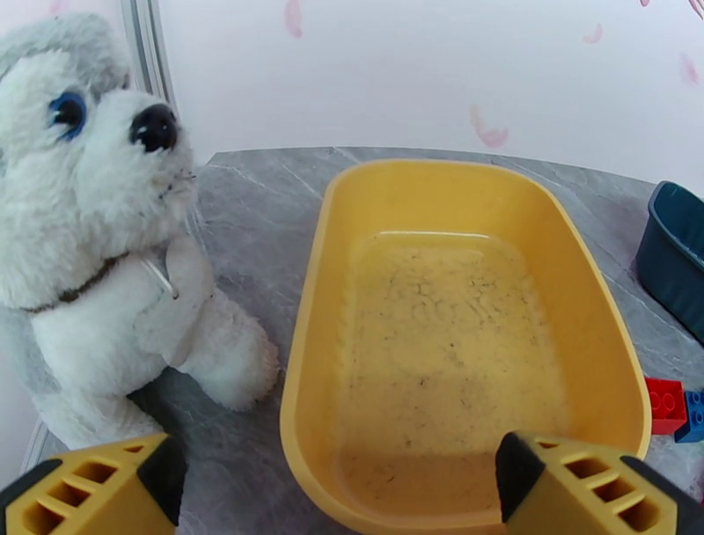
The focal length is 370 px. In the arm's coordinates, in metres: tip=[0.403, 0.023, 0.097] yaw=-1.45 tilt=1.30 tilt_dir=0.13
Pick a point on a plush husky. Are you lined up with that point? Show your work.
Plush husky: pixel (96, 230)
Going straight down, the gripper lands at: (353, 510)
Error right in the image ~ -0.076 m
Error up in the image ~ 0.046 m
Image right, in the arm's axes = (cos(yaw), sin(yaw)) = (cos(-1.45), sin(-1.45)) = (0.121, -0.993)
Image up, in the arm's axes = (-sin(yaw), cos(yaw)) = (0.993, 0.121)
Move = error right * image right + error up * image up = -0.076 * (0.121, -0.993) + 0.046 * (0.993, 0.121) = (0.036, 0.081) m
Target = tip + move = (0.403, 0.023) + (0.036, 0.081) = (0.439, 0.104) m
Distance to move = sqrt(0.036**2 + 0.081**2) = 0.089 m
Lined up (within 0.02 m)? 0.089 >= 0.02, so no
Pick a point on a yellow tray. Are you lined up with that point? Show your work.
Yellow tray: pixel (458, 291)
Going straight down, the gripper lands at: (353, 510)
Error right in the image ~ 0.077 m
Error up in the image ~ 0.144 m
Image right, in the arm's axes = (cos(yaw), sin(yaw)) = (cos(-1.45), sin(-1.45)) = (0.121, -0.993)
Image up, in the arm's axes = (-sin(yaw), cos(yaw)) = (0.993, 0.121)
Move = error right * image right + error up * image up = 0.077 * (0.121, -0.993) + 0.144 * (0.993, 0.121) = (0.152, -0.059) m
Target = tip + move = (0.403, 0.023) + (0.152, -0.059) = (0.555, -0.036) m
Distance to move = sqrt(0.152**2 + (-0.059)**2) = 0.163 m
Lined up (within 0.02 m)? 0.163 >= 0.02, so no
